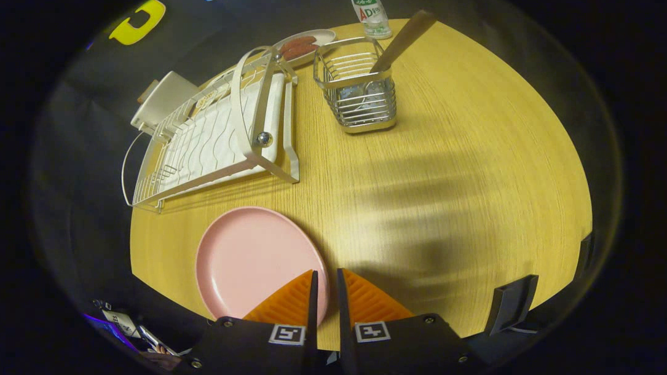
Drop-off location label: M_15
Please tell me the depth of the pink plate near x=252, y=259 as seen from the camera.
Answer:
21.4 cm
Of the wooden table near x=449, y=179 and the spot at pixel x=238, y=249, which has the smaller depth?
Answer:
the wooden table near x=449, y=179
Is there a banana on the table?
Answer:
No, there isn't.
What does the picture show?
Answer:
A gripper is over a wooden table with a pink plate, a white dish rack, a wire basket holding a wooden-handled utensil, and a bottle at the back.
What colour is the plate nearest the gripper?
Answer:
The plate nearest the gripper is pink.
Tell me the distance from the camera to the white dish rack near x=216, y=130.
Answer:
33.9 cm
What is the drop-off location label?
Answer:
The drop-off location label is M_15.
